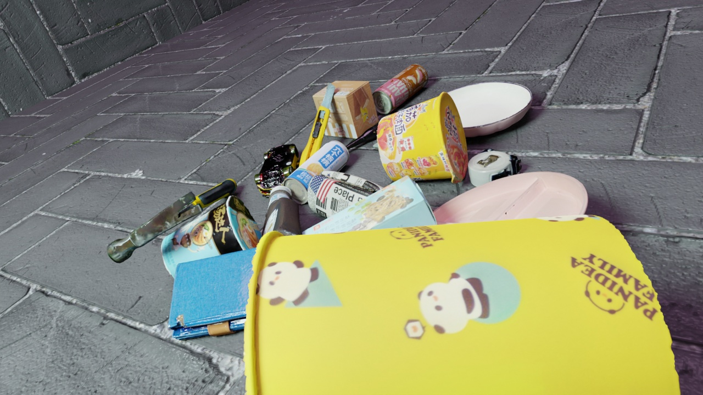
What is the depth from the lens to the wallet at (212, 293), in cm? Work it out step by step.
Edge pixels: (208, 257), (208, 335)
True size parallel to the image plane ~ 10.1 cm
Apparent size = 335 - 257 = 78 px
Focal length ~ 500 px
Depth = focal length * true size / apparent size = 500 * 10.1 / 78 = 64.7 cm
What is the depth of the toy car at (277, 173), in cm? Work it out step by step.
Edge pixels: (295, 145), (256, 186)
True size parallel to the image plane ~ 10.7 cm
Apparent size = sqrt((295 - 256)**2 + (186 - 145)**2) = 57 px
Depth = focal length * true size / apparent size = 500 * 10.7 / 57 = 93.9 cm
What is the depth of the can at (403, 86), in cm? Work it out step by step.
Edge pixels: (375, 108), (426, 70)
True size parallel to the image plane ~ 13.9 cm
Apparent size = sqrt((426 - 375)**2 + (108 - 70)**2) = 64 px
Depth = focal length * true size / apparent size = 500 * 13.9 / 64 = 108.6 cm
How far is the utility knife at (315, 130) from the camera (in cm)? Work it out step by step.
Edge pixels: (331, 83), (300, 165)
True size parallel to the image plane ~ 16.7 cm
Apparent size = sqrt((331 - 300)**2 + (165 - 83)**2) = 88 px
Depth = focal length * true size / apparent size = 500 * 16.7 / 88 = 94.9 cm
